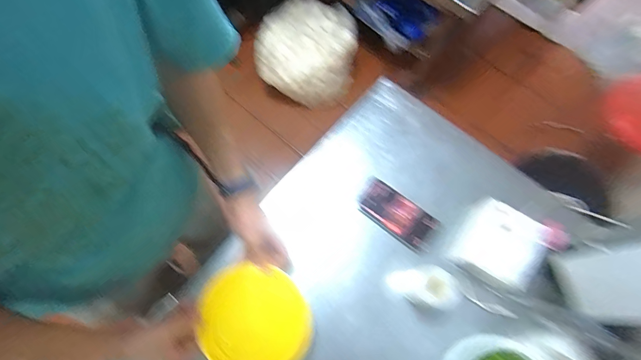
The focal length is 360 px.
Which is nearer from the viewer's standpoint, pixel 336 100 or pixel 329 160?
pixel 329 160

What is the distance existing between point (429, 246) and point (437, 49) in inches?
48.38

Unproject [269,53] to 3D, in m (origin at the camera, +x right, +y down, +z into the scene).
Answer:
(-0.206, -0.503, 1.451)

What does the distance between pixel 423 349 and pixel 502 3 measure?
2044mm

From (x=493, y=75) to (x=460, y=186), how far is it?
4.800 feet

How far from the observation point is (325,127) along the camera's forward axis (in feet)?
5.289

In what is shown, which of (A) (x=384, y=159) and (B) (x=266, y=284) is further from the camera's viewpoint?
(A) (x=384, y=159)

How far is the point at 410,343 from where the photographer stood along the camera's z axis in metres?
0.591

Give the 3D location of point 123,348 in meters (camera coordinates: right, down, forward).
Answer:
(-0.270, 0.231, 0.462)

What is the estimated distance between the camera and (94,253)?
17.07 inches

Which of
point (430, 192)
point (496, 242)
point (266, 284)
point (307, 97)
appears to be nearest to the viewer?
point (266, 284)

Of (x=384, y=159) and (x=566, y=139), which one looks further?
(x=566, y=139)

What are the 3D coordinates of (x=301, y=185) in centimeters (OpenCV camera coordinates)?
(-3.9, 1.0, 69.6)

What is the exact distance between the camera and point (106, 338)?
0.453 metres

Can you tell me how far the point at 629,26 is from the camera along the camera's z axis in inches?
74.43

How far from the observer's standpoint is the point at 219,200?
21.70 inches

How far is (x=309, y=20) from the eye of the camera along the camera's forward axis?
151.6cm

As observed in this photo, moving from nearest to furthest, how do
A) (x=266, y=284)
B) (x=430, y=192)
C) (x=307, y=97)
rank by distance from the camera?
(x=266, y=284), (x=430, y=192), (x=307, y=97)

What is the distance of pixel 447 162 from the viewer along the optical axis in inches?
28.26

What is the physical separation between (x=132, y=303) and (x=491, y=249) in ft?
2.000

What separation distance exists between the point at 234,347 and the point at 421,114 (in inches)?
21.78

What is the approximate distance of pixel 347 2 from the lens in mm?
1604

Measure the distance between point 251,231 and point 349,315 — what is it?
231mm
